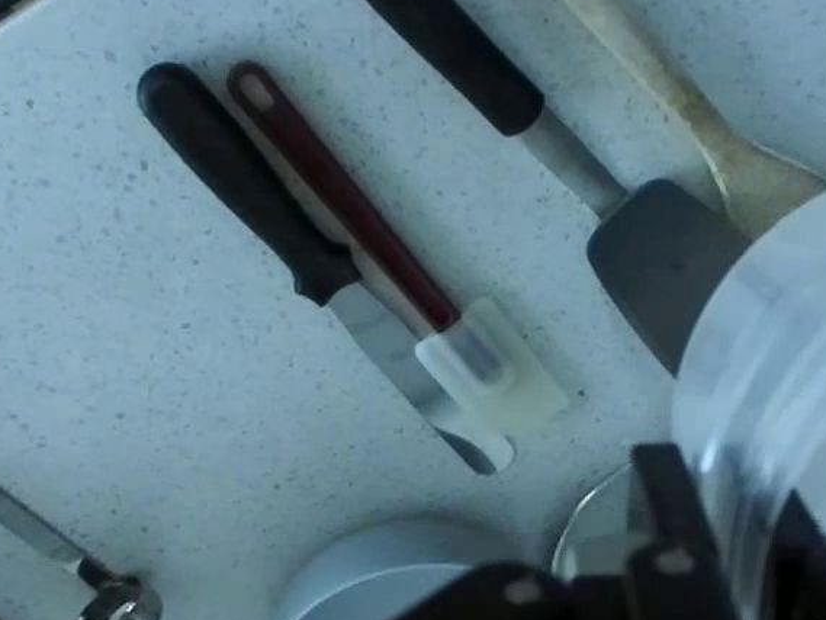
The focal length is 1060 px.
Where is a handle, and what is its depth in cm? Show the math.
Pixel: (190, 121)
Endpoints: (149, 70), (339, 290)
Size in pixels = sqrt((339 - 149)**2 + (290 - 70)**2) = 291 px
Actual size ~ 13.3 cm
Distance from the camera = focal length * actual size / size in pixels = 1060 * 13.3 / 291 = 48.4 cm
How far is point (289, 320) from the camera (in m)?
0.547
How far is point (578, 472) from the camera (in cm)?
64.2
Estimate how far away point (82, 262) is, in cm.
50.8
